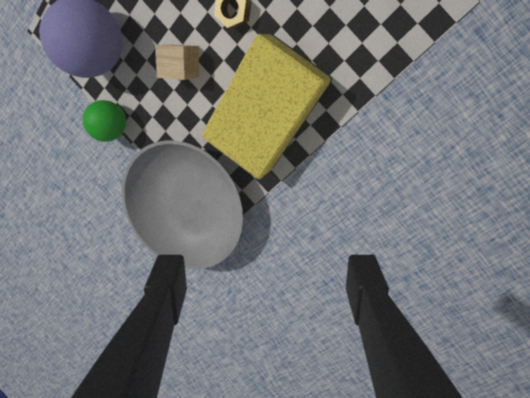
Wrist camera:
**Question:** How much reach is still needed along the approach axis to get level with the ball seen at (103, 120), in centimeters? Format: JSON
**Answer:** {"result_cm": 25.7}

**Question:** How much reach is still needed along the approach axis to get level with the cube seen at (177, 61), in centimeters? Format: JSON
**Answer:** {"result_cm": 24.4}

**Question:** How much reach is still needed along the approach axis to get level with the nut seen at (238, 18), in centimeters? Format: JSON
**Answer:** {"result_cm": 24.1}

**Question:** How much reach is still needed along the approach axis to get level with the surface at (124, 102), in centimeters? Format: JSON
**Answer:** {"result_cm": 29.2}

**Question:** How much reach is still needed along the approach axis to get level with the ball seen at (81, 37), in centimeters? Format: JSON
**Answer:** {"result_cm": 23.8}

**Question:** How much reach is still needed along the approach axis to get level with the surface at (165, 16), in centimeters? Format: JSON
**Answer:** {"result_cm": 28.0}

